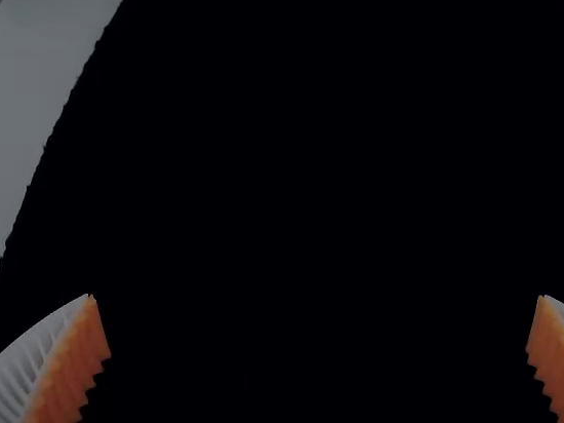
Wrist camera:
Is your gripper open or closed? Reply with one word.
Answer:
Open
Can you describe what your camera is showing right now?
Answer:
Most of the view is filled by a plain, very dark surface, with a grey area beyond its slightly ragged edge at the upper left. My two gripper fingers, with orange ridged pads and pale ribbed backs, reach in from the lower corners.
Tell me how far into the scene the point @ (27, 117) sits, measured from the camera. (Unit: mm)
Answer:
396
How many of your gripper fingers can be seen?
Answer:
Two
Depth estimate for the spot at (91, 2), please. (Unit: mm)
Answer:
513
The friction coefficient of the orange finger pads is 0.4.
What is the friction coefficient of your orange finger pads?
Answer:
0.4
